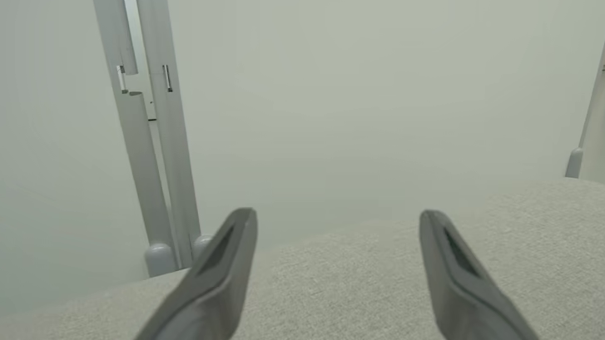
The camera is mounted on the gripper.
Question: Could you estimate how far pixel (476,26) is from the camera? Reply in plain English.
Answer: 736 mm or so.

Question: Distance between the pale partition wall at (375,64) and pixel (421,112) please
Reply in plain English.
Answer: Just about 139 mm.

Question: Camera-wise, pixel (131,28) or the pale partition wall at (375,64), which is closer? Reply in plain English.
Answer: It looks like pixel (131,28) is nearer.

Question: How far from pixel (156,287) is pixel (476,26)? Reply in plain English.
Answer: Somewhere around 691 mm.

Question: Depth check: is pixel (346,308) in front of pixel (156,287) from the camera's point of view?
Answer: yes

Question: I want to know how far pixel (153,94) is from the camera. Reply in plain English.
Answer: 563 mm.

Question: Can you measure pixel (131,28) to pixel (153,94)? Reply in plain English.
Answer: 84 mm or so.

